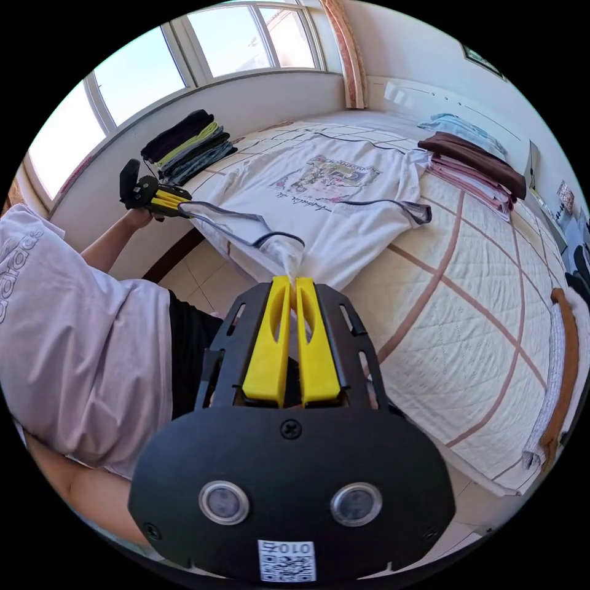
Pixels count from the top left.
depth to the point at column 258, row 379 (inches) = 2.5
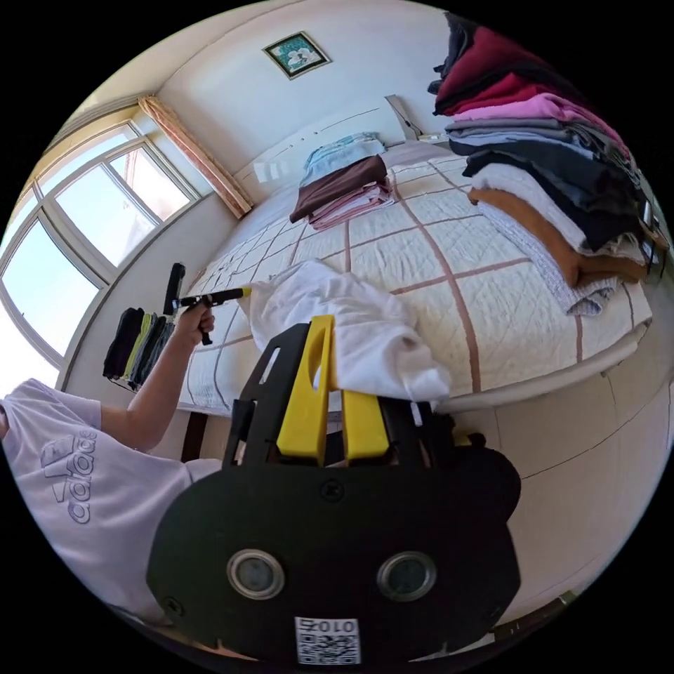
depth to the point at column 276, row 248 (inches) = 27.9
